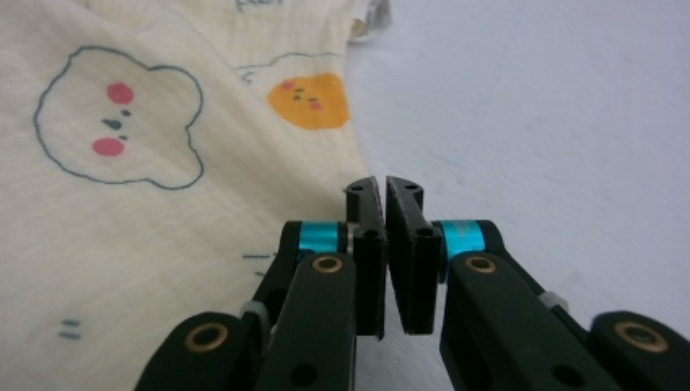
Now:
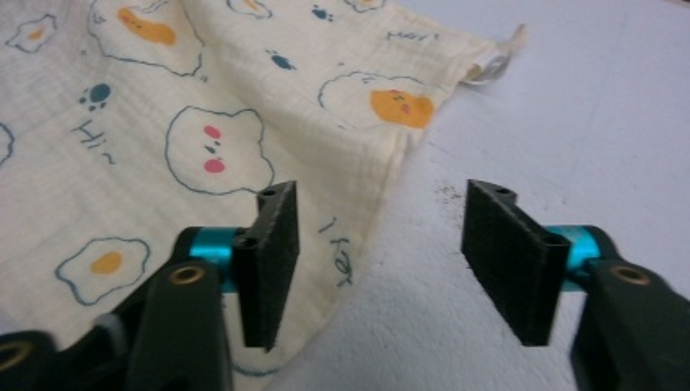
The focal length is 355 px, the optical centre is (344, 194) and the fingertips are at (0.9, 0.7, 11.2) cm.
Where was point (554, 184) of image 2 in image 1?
[449, 162]
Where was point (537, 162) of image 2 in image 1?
[433, 136]
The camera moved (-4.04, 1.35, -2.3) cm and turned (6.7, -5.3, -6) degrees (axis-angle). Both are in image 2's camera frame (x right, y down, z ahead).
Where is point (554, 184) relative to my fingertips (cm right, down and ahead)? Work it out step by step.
Match in image 1: (449, 162)
Lens distortion: small
Without the rotation = (449, 162) rotated by (-6.7, 5.3, 6) degrees = (486, 216)
Parallax in x = 486 − 554 = -68 px
Pixels from centre = 486 − 344 = 142 px
Depth = (focal length × move right − pixels from centre × move ahead) ÷ parallax = (355 × (-4.04) − 142 × (-2.3)) ÷ (-68) = (-1434.2 − (-326.6)) ÷ (-68) = -1107.6 ÷ (-68) = 16.3 cm
Right of the camera = (x − centre x) × depth ÷ focal length = (554 − 344) × 16.3 ÷ 355 = 9.6 cm
Down from the camera = (y − centre y) × depth ÷ focal length = (184 − 194) × 16.3 ÷ 355 = -0.5 cm
From the fingertips = (right, down, depth) − fingertips = (9.6, -0.5, 16.3) − (0.9, 0.7, 11.2) = (8.7, -1.2, 5.1) cm
Between the fingers? no
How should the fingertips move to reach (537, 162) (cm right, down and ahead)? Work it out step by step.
Match in image 1: (433, 136)
Lens distortion: small
Without the rotation = (433, 136) rotated by (-6.7, 5.3, 6) degrees = (471, 188)
Parallax in x = 471 − 537 = -66 px
Pixels from centre = 471 − 344 = 127 px
Depth = (focal length × move right − pixels from centre × move ahead) ÷ parallax = (355 × (-4.04) − 127 × (-2.3)) ÷ (-66) = (-1434.2 − (-292.1)) ÷ (-66) = -1142.1 ÷ (-66) = 17.3 cm
Right of the camera = (x − centre x) × depth ÷ focal length = (537 − 344) × 17.3 ÷ 355 = 9.4 cm
Down from the camera = (y − centre y) × depth ÷ focal length = (162 − 194) × 17.3 ÷ 355 = -1.6 cm
From the fingertips = (right, down, depth) − fingertips = (9.4, -1.6, 17.3) − (0.9, 0.7, 11.2) = (8.5, -2.3, 6.1) cm
Between the fingers? no
